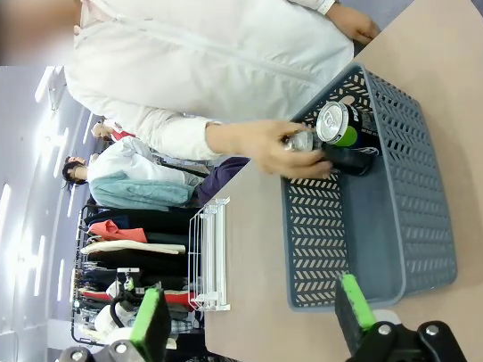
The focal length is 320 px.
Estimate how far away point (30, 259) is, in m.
3.290
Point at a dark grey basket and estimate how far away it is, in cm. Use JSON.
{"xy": [378, 226], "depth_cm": 48.1}
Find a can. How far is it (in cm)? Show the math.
Location: (348, 127)
Endpoints: (346, 147), (355, 108)
Size in the image = √((355 − 346)² + (147 − 108)²) = 40 px
Physical size ≈ 5.9 cm
Distance = focal length × physical size ÷ size in the image = 320 × 5.9 ÷ 40 = 47.2 cm
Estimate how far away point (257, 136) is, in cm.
51.7
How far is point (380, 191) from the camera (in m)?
0.487
